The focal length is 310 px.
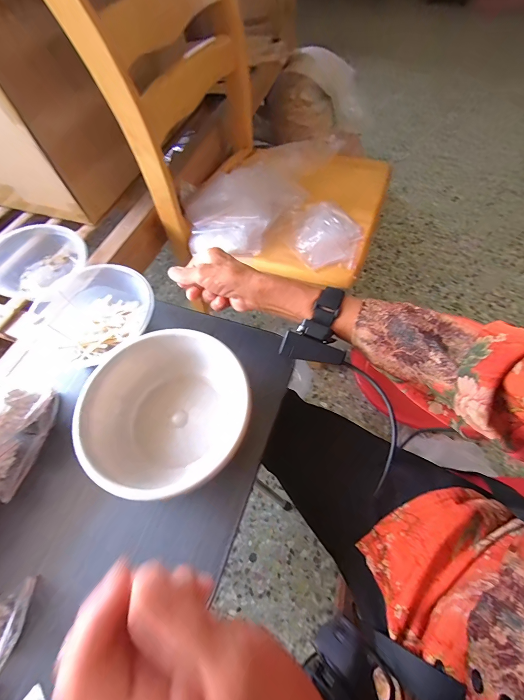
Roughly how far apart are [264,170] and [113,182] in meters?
0.345

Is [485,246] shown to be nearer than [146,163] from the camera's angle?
No

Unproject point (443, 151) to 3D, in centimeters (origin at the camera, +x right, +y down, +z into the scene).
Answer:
(84.9, -92.6, 143.0)

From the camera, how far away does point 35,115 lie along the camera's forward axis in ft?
1.733

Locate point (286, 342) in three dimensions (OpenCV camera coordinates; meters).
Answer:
(0.027, -0.008, 0.339)

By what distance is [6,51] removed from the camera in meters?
0.464

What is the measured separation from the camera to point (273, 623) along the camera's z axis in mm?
664

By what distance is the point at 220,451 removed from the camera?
0.336 meters

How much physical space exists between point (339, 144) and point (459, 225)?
0.581 m

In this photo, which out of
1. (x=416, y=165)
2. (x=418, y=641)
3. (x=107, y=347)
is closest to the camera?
(x=418, y=641)

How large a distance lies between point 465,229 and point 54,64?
4.418 ft

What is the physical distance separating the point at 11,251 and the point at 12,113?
21.5cm

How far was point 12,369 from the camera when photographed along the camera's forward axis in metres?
0.382

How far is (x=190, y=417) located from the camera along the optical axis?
15.55 inches

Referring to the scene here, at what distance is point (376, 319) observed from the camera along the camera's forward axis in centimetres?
32.3

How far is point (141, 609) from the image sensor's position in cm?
14.6

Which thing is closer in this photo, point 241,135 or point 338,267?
point 338,267

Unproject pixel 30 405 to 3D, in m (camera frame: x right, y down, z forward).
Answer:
(-0.284, 0.067, 0.374)

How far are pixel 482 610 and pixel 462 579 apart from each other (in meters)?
0.069

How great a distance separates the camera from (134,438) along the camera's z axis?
0.372 metres

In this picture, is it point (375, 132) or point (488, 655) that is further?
point (375, 132)

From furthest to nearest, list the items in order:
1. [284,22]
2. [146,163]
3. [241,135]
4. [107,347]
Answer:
1. [284,22]
2. [241,135]
3. [146,163]
4. [107,347]

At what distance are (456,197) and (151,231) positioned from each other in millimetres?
1289
